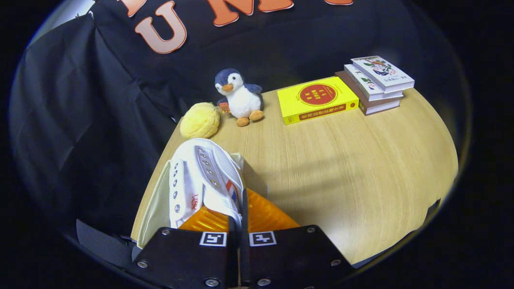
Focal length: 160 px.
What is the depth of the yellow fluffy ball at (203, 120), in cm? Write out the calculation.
Physical size ≈ 14.0 cm
Endpoints: (181, 120), (219, 120)
Size in pixels = 219 - 181 = 38 px
Depth = focal length · physical size / size in pixels = 160 · 14.0 / 38 = 58.9 cm
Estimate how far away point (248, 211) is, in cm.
9.9
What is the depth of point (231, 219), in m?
0.092
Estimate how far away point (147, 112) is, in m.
0.917
